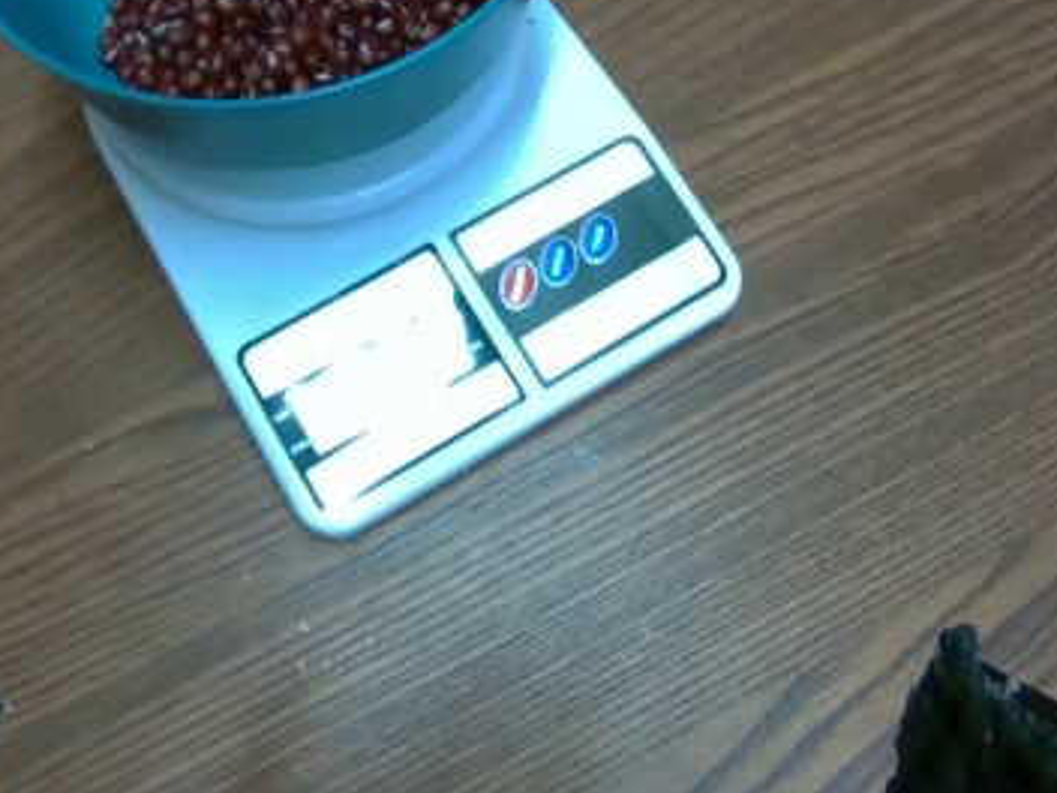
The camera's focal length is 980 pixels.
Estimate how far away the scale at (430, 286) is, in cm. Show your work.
Physical size ≈ 15.0 cm
Edges: (203, 334), (617, 91)
Apparent size = √((617 - 203)² + (334 - 91)²) = 480 px
Depth = focal length · physical size / apparent size = 980 · 15.0 / 480 = 30.6 cm
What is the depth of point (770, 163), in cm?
32.7
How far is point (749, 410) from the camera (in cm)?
29.9
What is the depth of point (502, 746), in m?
0.270
